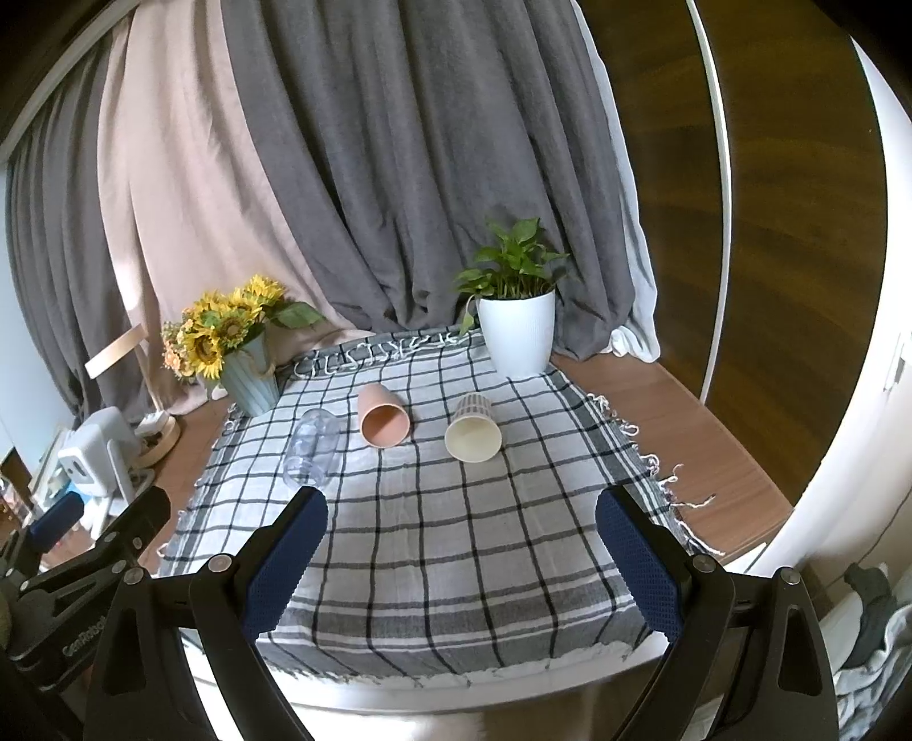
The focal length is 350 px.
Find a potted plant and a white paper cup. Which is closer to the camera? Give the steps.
Potted plant: at (511, 284), depth ≈ 57.3 cm
White paper cup: at (473, 438), depth ≈ 45.8 cm
Compare the depths: 45.8 < 57.3
Closer to the camera: white paper cup
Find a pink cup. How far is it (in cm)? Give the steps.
Position in the image: (385, 423)
Opposite edges: (359, 426), (401, 404)
Apparent size = √((401 - 359)² + (426 - 404)²) = 47 px
Real size ≈ 7.3 cm
Distance from the camera = focal length × real size / apparent size = 350 × 7.3 / 47 = 54.4 cm
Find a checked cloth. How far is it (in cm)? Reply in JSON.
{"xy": [444, 564], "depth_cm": 34.3}
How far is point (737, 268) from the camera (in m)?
0.345
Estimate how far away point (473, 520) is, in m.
0.389
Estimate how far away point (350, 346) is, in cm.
77.1
